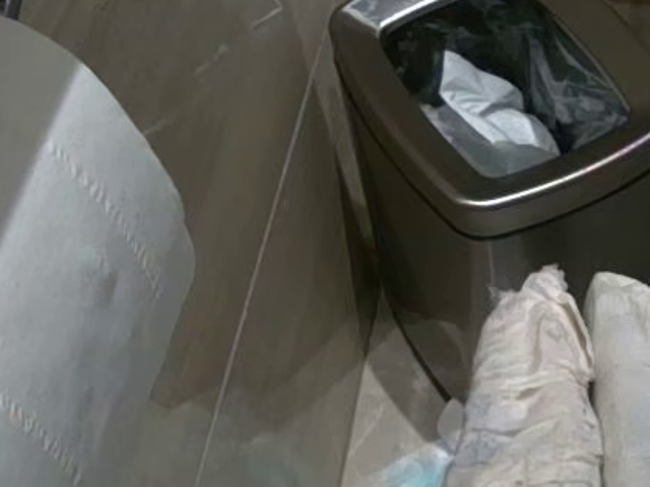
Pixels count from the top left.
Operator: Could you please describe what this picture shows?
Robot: A dark metallic waste bin with a plastic liner stands by a brownish-grey tiled surface, with white embossed paper hanging on the left and two wrapped, off-white gripper-like fingers at the lower right.
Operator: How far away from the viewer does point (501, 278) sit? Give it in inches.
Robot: 23.2 inches
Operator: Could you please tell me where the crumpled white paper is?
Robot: The crumpled white paper is in the lined waste bin.
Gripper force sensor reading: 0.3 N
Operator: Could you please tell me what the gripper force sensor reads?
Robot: The gripper force sensor reads 0.3 N.
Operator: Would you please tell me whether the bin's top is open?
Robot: Yes, the bin's top is open.
